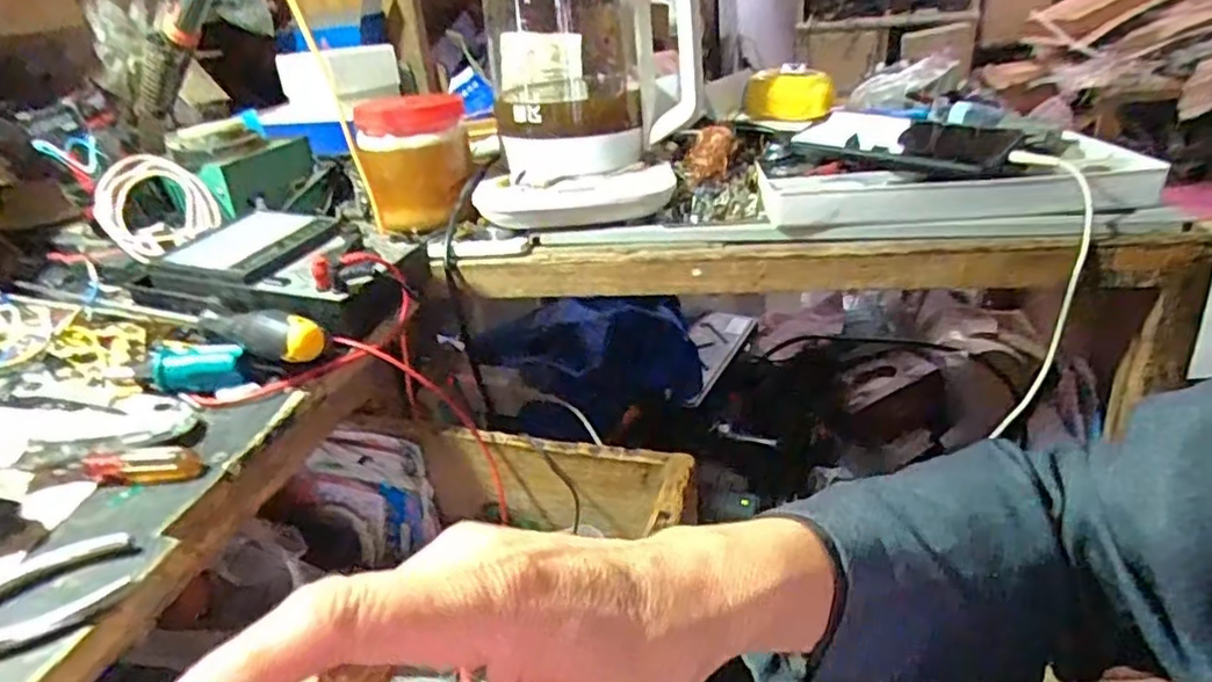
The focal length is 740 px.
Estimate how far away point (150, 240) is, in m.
0.618
